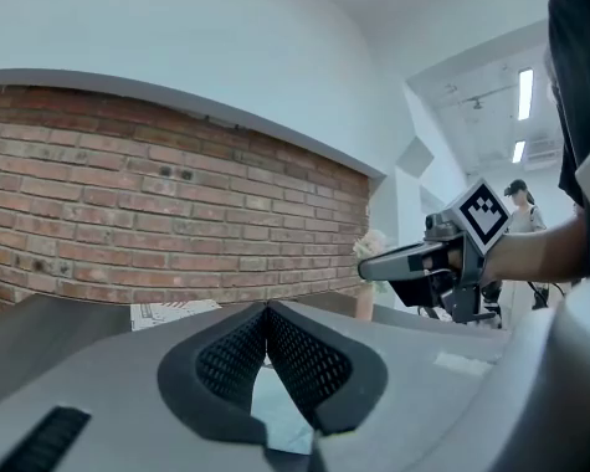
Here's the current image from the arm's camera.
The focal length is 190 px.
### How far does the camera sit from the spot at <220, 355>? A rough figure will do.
3 inches.

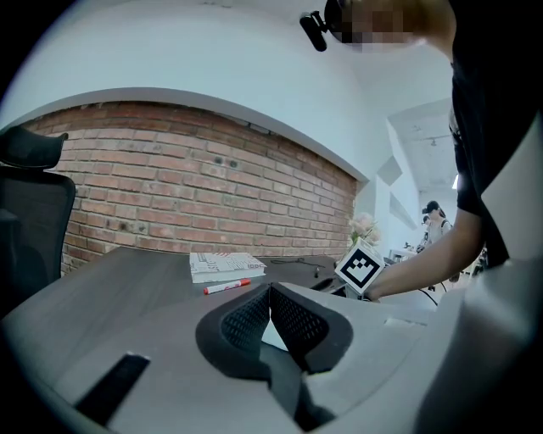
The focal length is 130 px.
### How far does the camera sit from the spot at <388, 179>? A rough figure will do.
38 inches.

